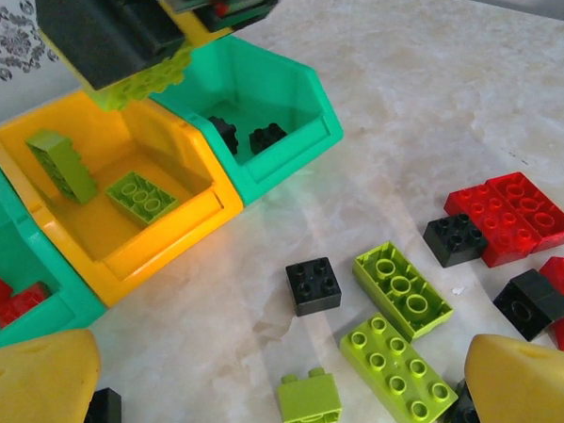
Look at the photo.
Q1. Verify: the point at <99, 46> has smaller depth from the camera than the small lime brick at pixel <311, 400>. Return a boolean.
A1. true

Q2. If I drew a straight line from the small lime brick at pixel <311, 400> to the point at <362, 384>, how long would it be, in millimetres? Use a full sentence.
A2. The vector from the small lime brick at pixel <311, 400> to the point at <362, 384> has a length of 48 mm.

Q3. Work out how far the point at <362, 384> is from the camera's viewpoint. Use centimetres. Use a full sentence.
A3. Seen from the camera, the point at <362, 384> lies at a depth of 23 cm.

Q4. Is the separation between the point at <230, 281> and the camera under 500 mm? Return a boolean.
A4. true

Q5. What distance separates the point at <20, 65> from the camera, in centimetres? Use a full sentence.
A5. The camera sees the point at <20, 65> at a depth of 44 cm.

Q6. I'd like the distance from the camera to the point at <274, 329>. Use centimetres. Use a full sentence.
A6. From the lens, the point at <274, 329> is about 25 cm away.

